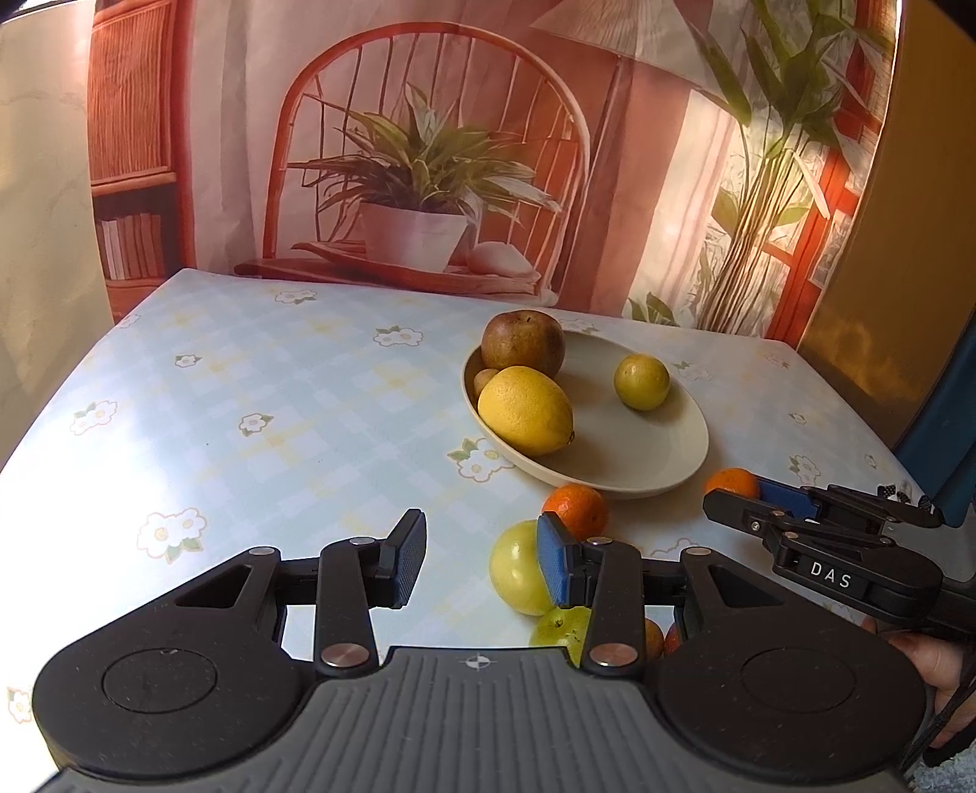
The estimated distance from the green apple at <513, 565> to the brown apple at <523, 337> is 7.0 in.
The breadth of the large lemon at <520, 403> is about 2.5 in.
